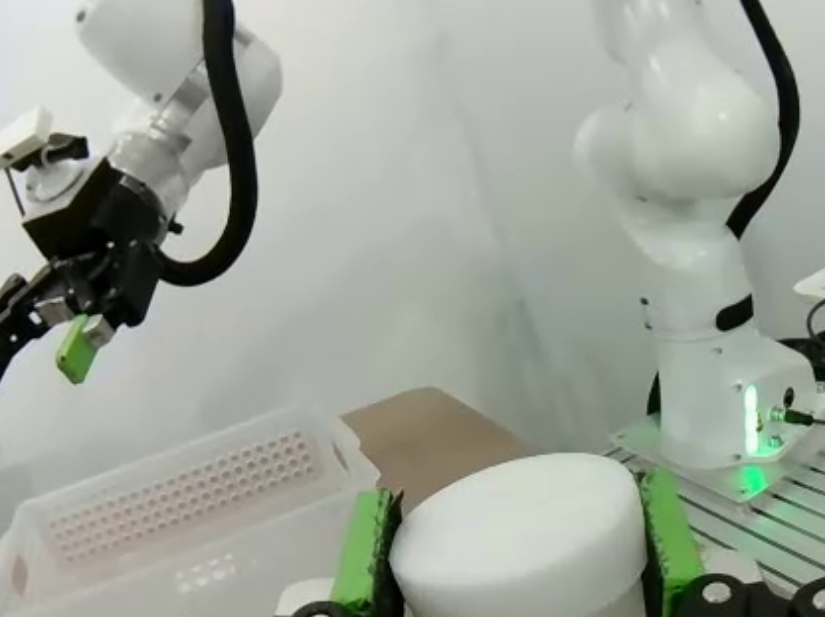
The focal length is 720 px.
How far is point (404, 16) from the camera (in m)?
1.35
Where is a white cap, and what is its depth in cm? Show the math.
Position in the image: (495, 564)
Endpoints: (403, 587), (641, 514)
Span in the image = sqrt((641 - 403)^2 + (587 - 514)^2) = 249 px
Real span: about 4.7 cm
Depth = focal length * real span / span in the image = 720 * 4.7 / 249 = 13.6 cm
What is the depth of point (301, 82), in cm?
129.6
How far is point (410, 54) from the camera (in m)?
1.37
